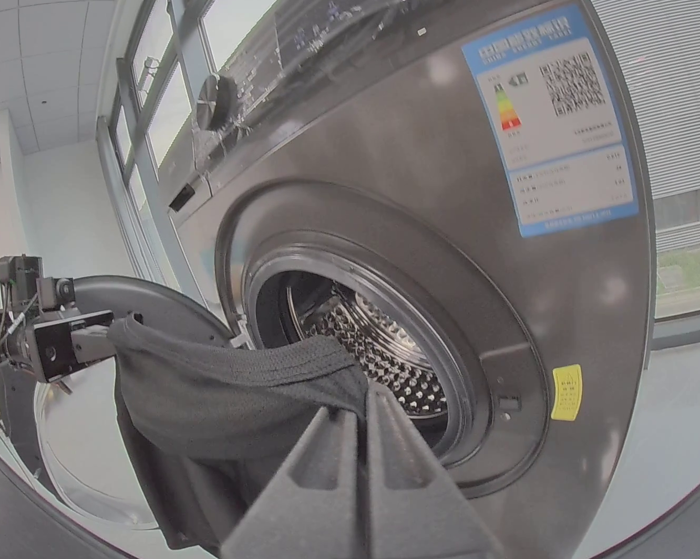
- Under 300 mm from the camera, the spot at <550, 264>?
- Yes
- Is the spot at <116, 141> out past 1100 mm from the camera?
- Yes
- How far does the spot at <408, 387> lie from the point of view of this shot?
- Around 493 mm
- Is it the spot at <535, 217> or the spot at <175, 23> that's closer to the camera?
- The spot at <535, 217>
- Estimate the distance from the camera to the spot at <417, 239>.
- Around 185 mm
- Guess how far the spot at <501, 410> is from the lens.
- Around 208 mm
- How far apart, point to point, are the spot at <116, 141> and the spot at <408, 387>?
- Around 4497 mm
